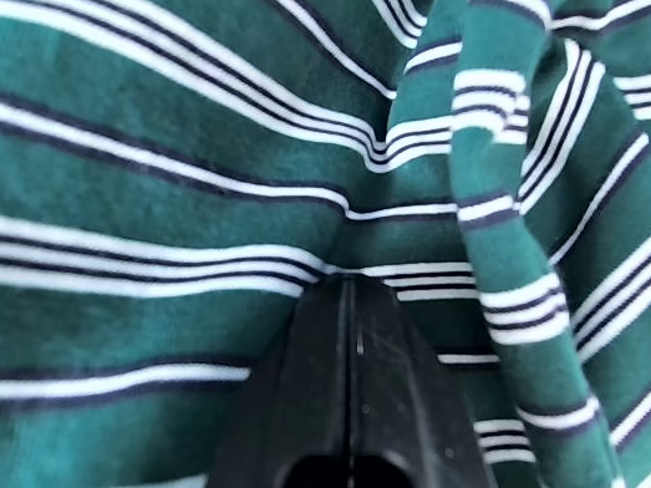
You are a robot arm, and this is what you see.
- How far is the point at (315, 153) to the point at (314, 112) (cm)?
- Approx. 1.0 centimeters
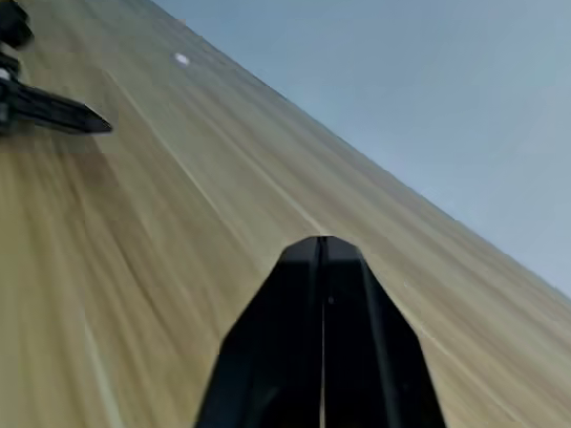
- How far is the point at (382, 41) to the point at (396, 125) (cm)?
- Approx. 15.0 centimeters
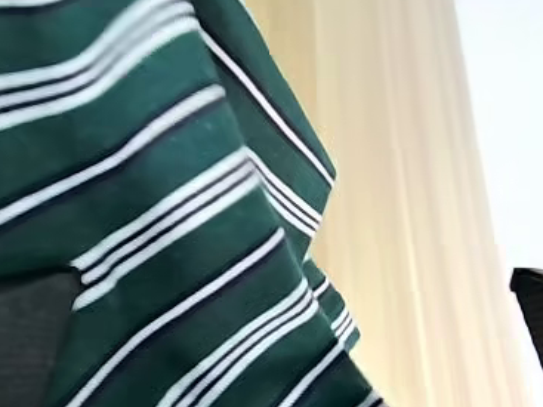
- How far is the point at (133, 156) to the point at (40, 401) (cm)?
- Approx. 5.8 centimeters
